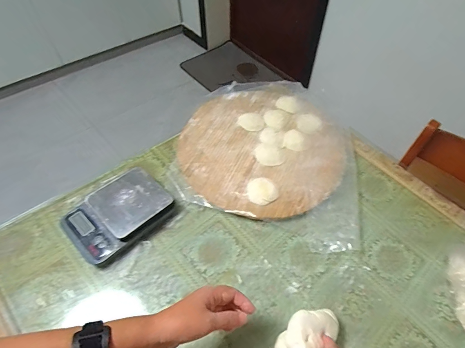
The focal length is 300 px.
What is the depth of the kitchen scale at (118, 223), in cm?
59.9
